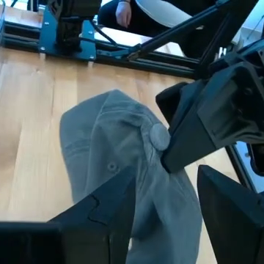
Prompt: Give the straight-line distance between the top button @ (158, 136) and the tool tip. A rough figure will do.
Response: 44mm

